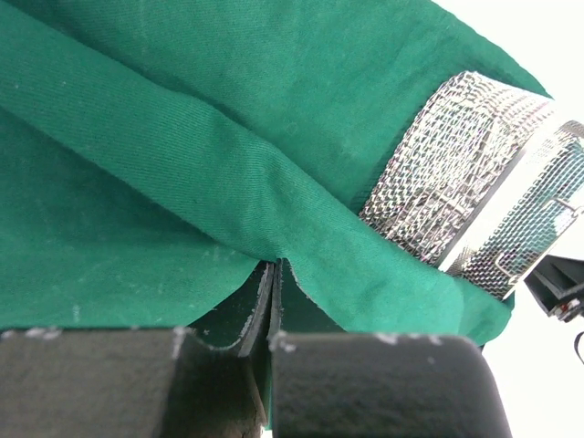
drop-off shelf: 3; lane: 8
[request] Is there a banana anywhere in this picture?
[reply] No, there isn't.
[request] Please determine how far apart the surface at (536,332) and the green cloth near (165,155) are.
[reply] 0.918 m
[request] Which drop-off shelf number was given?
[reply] The drop-off shelf is number 3.
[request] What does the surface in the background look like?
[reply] It's a plain white surface.
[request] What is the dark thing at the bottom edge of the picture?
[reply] The gripper's jaws
